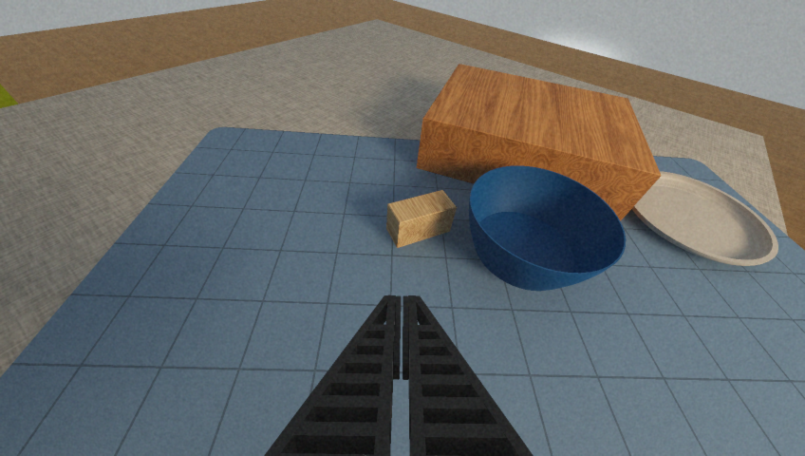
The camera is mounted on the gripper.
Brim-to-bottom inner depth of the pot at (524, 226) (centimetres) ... 4.8 centimeters
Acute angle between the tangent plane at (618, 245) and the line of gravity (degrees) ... 9 deg
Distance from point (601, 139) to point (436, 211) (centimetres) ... 20.3 centimeters
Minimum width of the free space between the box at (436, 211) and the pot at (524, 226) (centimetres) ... 1.1 centimeters
